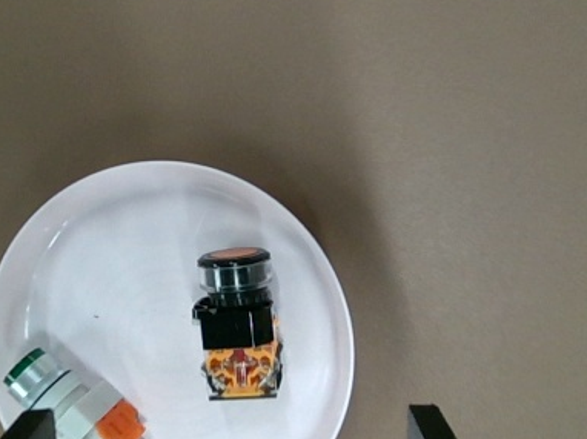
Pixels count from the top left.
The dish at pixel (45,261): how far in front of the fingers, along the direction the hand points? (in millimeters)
145 mm ahead.
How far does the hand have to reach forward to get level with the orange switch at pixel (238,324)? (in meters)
0.109 m or so.
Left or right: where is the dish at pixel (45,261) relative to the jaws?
Left, I think.
